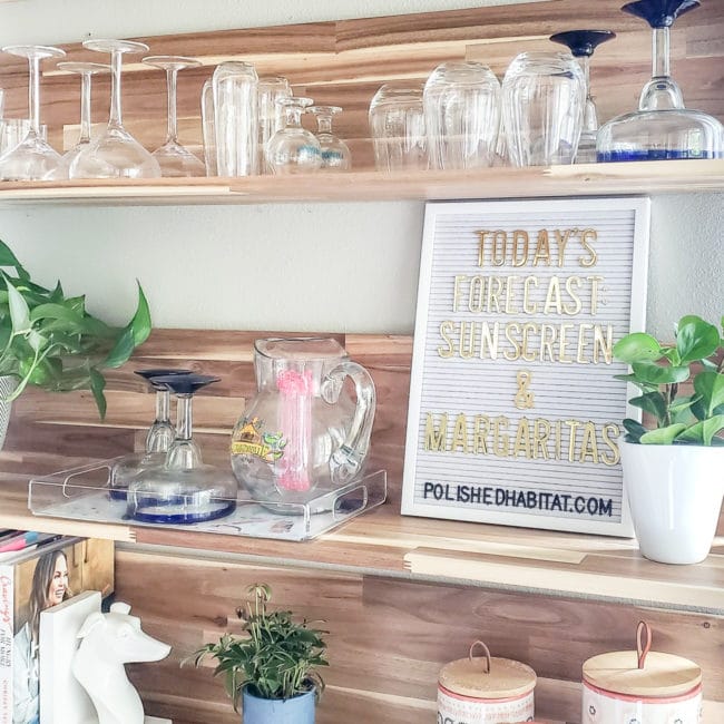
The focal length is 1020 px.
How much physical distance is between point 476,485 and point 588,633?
0.26m

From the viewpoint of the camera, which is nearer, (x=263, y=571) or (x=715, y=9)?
(x=715, y=9)

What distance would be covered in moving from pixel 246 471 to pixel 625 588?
1.77ft

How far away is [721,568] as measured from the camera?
3.92 ft

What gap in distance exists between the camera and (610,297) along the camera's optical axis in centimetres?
139

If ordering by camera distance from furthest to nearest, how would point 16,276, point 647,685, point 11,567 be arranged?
point 16,276 > point 11,567 > point 647,685

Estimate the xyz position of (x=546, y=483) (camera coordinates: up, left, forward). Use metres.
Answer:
(-0.17, -0.25, 1.40)

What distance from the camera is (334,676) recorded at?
159 centimetres

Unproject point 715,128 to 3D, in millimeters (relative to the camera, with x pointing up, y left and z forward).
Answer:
(266, -403, 1168)

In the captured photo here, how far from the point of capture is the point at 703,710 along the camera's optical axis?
1379mm

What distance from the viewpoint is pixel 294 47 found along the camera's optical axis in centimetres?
159

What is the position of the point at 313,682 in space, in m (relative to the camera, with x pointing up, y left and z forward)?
(-0.47, 0.07, 1.50)

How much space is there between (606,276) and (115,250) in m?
0.83

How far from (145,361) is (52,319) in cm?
19

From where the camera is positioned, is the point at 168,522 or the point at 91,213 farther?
the point at 91,213

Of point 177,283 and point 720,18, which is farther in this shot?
point 177,283

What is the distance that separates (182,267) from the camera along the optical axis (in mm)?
1702

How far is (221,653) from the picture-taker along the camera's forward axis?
1.49 m

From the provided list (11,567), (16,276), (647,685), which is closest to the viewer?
(647,685)

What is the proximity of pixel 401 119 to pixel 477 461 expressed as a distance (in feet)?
1.58

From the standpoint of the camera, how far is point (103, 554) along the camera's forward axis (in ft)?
5.58

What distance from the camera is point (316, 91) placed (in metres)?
1.58

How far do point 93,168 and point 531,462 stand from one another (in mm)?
748
